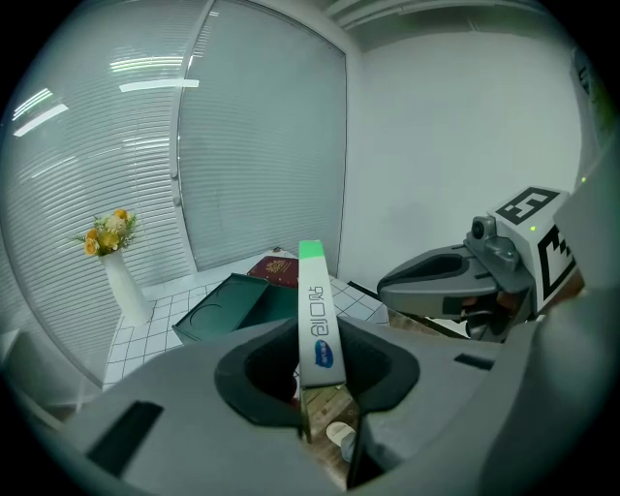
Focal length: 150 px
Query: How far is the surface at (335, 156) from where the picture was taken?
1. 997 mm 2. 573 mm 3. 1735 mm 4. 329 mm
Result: 1
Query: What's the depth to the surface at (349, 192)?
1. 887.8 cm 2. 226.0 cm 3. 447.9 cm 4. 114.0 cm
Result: 4
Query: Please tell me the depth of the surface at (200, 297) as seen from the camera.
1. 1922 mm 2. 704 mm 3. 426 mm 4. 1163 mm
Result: 3
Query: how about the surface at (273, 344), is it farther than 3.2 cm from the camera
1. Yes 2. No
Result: 1
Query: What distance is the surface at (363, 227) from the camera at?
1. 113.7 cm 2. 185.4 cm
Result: 1
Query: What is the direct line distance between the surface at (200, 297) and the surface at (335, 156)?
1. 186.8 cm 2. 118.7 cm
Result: 2
